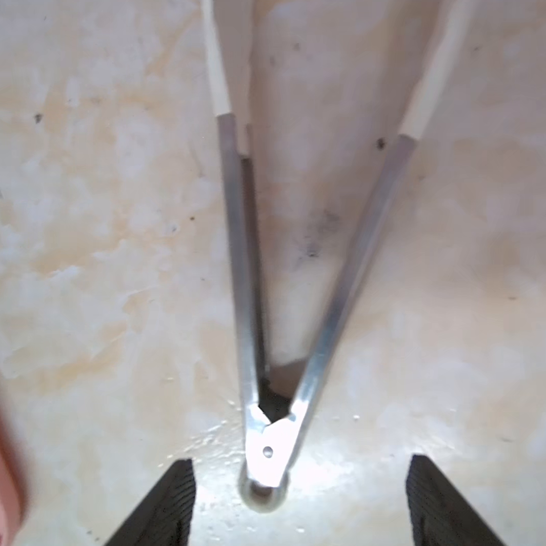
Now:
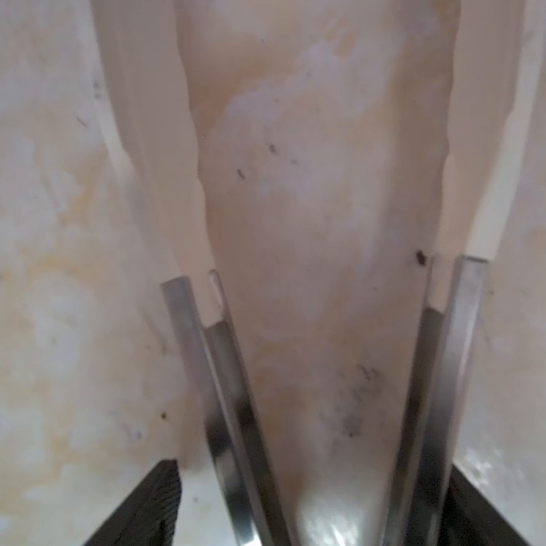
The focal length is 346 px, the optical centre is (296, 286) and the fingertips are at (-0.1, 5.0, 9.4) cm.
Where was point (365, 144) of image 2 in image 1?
[360, 56]
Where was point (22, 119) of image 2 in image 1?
out of view
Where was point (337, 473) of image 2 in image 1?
[297, 280]
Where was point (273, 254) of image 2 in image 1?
[284, 121]
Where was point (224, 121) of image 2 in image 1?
[267, 20]
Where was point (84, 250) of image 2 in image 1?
[158, 94]
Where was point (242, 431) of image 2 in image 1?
[249, 235]
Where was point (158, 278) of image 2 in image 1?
[216, 112]
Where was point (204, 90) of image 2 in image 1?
out of view
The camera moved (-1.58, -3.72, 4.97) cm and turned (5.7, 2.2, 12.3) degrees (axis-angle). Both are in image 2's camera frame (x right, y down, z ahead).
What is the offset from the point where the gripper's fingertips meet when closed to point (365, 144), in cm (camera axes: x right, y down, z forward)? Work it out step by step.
Match in image 1: (360, 56)
Lens distortion: small
Without the rotation = (360, 56) rotated by (-5.7, -2.2, -12.3) degrees = (299, 97)
Disparity in x = 299 - 365 = -66 px
Pixels from centre = 299 - 296 = 3 px
Depth = (focal length * move right - pixels from centre * move ahead) / disparity = (346 * (-1.58) - 3 * 4.97) / (-66) = (-546.68 - 14.91) / (-66) = -561.59 / (-66) = 8.5 cm
Right of the camera ≈ 1.7 cm
Down from the camera ≈ -3.3 cm
Offset = (right, down, depth) - fingertips = (1.7, -3.3, 8.5) - (-0.1, 5.0, 9.4) = (1.8, -8.3, -0.9) cm
Is that point where the fingertips would close? no
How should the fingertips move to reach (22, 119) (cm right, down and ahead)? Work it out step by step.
Match in image 1: out of view, so can't triangulate
Depth by eye ≈ 10.0 cm
Right of the camera ≈ -8.0 cm
Down from the camera ≈ -4.6 cm
Offset = (right, down, depth) - fingertips = (-8.0, -4.6, 10.0) - (-0.1, 5.0, 9.4) = (-7.9, -9.6, 0.6) cm
Is that point where the fingertips would close? no
